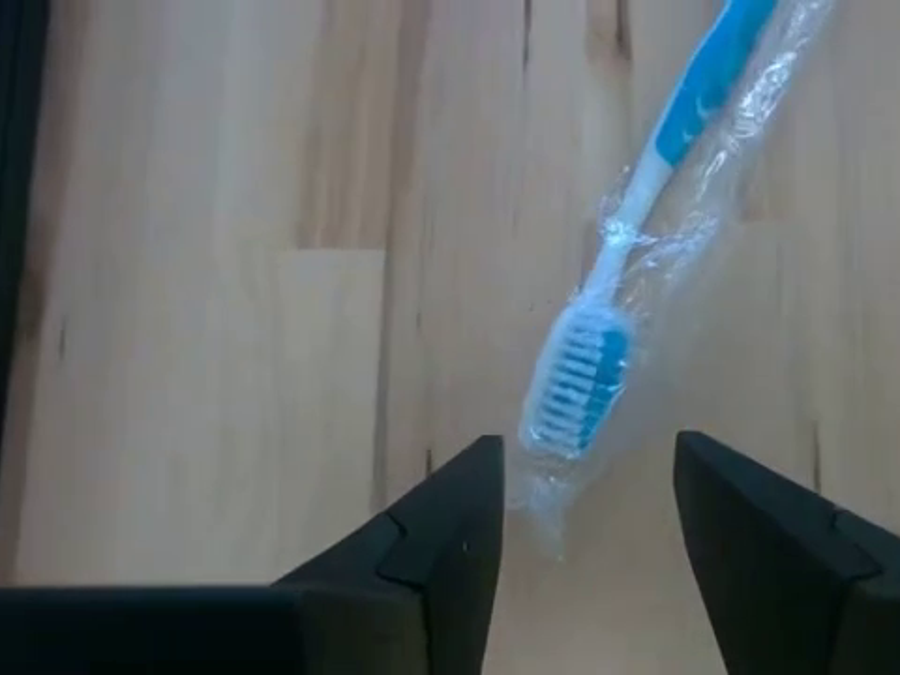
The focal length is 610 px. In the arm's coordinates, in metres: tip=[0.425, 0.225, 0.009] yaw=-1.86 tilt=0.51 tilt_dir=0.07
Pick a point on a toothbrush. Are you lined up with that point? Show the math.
Toothbrush: at (576, 387)
Where the gripper would land: (604, 445)
Offset right in the picture ≈ -0.004 m
Offset up in the picture ≈ 0.011 m
Picture right, in the arm's axes = (cos(yaw), sin(yaw)) = (cos(-1.86), sin(-1.86)) = (-0.285, -0.958)
Picture up, in the arm's axes = (-sin(yaw), cos(yaw)) = (0.958, -0.285)
Move = offset right × picture right + offset up × picture up = -0.004 × (-0.285, -0.958) + 0.011 × (0.958, -0.285) = (0.012, 0.001) m
New position = tip + move = (0.425, 0.225) + (0.012, 0.001) = (0.437, 0.226) m
Distance to move = √(0.012² + 0.001²) = 0.012 m
Lined up (within 0.02 m)? 0.012 < 0.02, so yes
